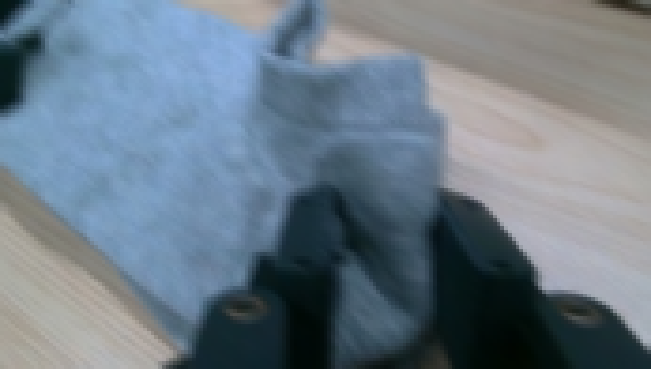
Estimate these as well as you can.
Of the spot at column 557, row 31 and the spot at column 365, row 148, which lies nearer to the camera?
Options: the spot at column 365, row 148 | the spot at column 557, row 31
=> the spot at column 365, row 148
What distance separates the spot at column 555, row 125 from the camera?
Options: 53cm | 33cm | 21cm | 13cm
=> 13cm
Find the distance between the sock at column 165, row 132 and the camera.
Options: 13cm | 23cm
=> 13cm
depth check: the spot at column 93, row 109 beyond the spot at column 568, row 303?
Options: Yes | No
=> Yes
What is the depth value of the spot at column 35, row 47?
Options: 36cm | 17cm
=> 17cm
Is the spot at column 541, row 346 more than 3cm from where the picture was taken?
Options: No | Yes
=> Yes
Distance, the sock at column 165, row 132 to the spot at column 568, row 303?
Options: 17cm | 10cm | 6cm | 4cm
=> 10cm
